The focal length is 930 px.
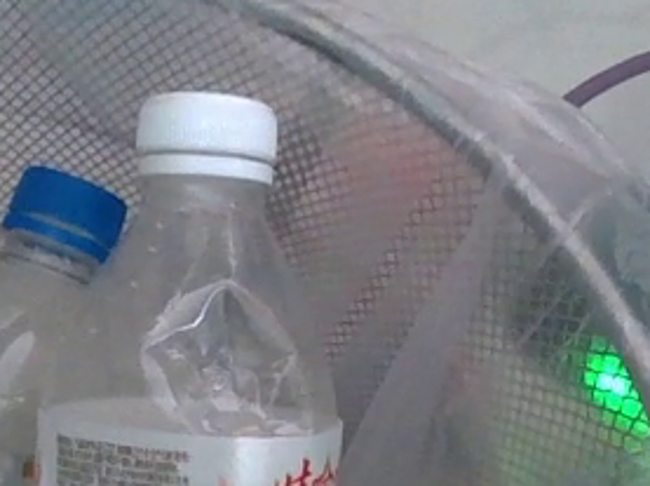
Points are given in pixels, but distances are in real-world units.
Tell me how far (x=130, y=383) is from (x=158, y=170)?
0.162 feet

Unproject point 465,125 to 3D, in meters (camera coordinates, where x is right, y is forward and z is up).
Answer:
(0.030, 0.203, 0.025)

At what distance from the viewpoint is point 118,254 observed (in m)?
0.215

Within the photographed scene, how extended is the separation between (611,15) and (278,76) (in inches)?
22.84

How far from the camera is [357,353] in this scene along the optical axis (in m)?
0.242

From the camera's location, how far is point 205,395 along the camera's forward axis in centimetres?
18.6

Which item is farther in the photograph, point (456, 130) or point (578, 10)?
point (578, 10)

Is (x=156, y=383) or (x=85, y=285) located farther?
(x=85, y=285)

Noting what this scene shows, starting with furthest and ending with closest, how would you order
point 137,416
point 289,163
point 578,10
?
point 578,10 > point 289,163 > point 137,416

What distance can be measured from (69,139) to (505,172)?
10.4 cm

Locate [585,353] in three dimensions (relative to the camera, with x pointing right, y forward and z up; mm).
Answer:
(53, 192, -23)

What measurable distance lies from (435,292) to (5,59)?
113 mm

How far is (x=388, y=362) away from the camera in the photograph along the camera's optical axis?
0.238 meters

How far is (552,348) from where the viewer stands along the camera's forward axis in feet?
0.651

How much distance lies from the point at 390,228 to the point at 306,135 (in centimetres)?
3.0

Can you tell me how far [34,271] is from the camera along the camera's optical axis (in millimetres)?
229

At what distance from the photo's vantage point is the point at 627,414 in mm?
185

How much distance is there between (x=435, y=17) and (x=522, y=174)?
48.8cm

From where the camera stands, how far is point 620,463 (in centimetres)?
18.6

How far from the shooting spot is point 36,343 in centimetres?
22.7

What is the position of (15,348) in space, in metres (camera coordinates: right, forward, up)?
(-0.078, 0.226, -0.026)

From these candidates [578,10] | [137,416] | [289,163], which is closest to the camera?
[137,416]

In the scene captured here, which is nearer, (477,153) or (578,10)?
(477,153)
